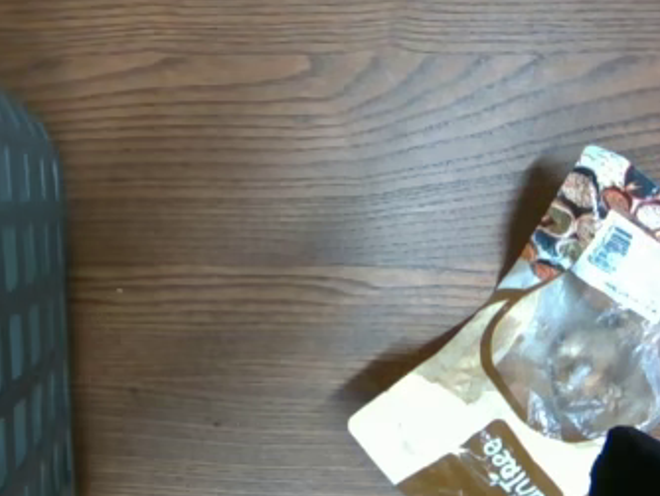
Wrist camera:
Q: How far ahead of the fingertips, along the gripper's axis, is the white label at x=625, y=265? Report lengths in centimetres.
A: The gripper's remaining advance to be level with the white label at x=625, y=265 is 20.9 cm.
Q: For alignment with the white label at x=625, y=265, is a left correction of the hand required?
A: No
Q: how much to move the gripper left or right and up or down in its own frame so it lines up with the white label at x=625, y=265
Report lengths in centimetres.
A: The in-plane displacement from the gripper axis to the white label at x=625, y=265 amounts to 17.2 cm right and 8.6 cm down.
